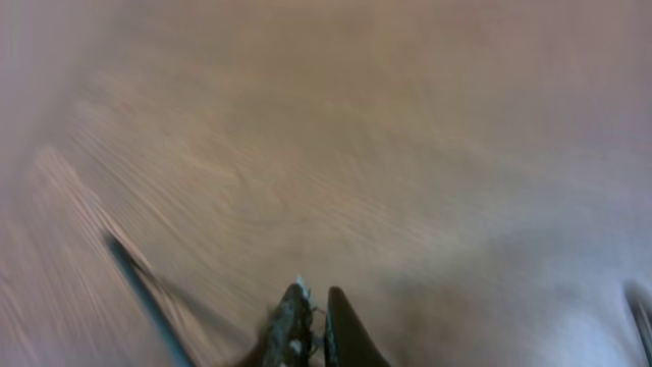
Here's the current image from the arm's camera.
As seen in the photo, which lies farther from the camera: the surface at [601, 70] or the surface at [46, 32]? The surface at [46, 32].
